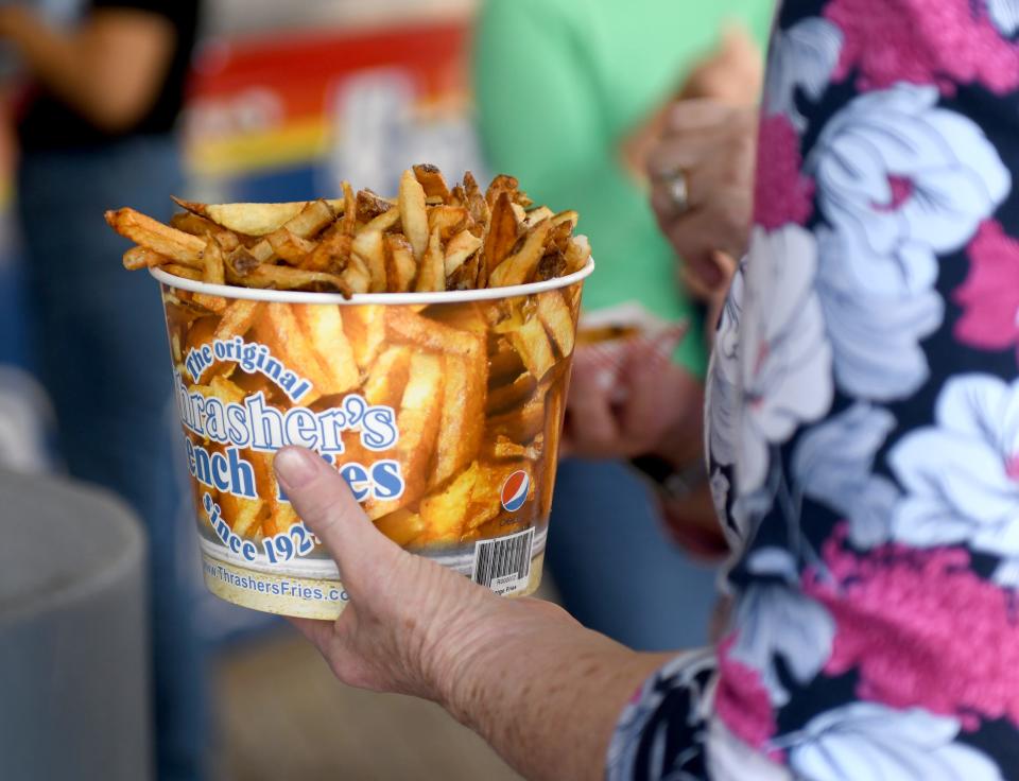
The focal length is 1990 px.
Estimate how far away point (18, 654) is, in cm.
95.1
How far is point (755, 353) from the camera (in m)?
0.685
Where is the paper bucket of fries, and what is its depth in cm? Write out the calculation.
Pixel: (372, 396)
Endpoints: (180, 417), (567, 375)
Size in the image = √((567 − 180)² + (417 − 375)²) = 389 px
Physical size ≈ 15.8 cm
Distance = focal length × physical size ÷ size in the image = 1990 × 15.8 ÷ 389 = 80.8 cm
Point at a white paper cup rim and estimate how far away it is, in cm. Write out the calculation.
Pixel: (372, 296)
Endpoints: (155, 277), (591, 271)
Size in the image = √((591 − 155)² + (277 − 271)²) = 436 px
Physical size ≈ 17.2 cm
Distance = focal length × physical size ÷ size in the image = 1990 × 17.2 ÷ 436 = 78.5 cm
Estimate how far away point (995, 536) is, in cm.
64.8
